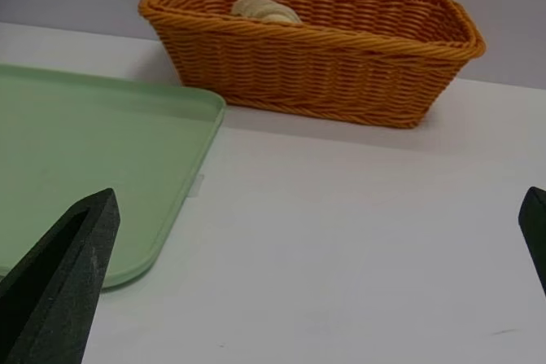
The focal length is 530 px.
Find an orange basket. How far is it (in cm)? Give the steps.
Position in the image: (317, 61)
Opposite edges: (147, 21), (462, 69)
Size in pixels = sqrt((462 - 147)^2 + (69 - 21)^2) = 319 px
True size: about 26.1 cm
Depth = focal length * true size / size in pixels = 530 * 26.1 / 319 = 43.4 cm
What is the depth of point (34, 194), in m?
0.353
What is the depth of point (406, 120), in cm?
47.9
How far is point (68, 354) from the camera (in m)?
0.091
